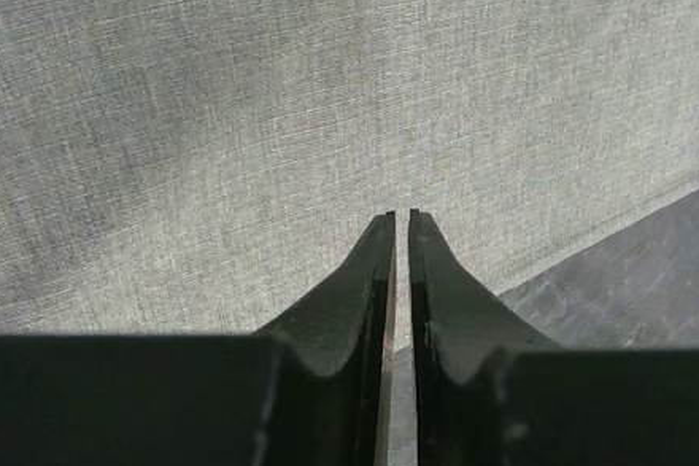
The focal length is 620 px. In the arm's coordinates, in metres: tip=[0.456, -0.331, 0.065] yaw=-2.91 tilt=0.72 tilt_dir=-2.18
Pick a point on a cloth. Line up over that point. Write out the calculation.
Cloth: pixel (224, 13)
Spot straight below the gripper: (310, 152)
Error right in the picture ≈ -0.021 m
Error up in the picture ≈ 0.045 m
Picture right, in the arm's axes = (cos(yaw), sin(yaw)) = (cos(-2.91), sin(-2.91)) = (-0.973, -0.230)
Picture up, in the arm's axes = (-sin(yaw), cos(yaw)) = (0.230, -0.973)
Move = error right × picture right + error up × picture up = -0.021 × (-0.973, -0.230) + 0.045 × (0.230, -0.973) = (0.031, -0.039) m
New position = tip + move = (0.456, -0.331) + (0.031, -0.039) = (0.487, -0.370) m
Length of the move = √(0.031² + (-0.039)²) = 0.050 m
Lined up already (within 0.02 m)? 0.050 ≥ 0.02, so no
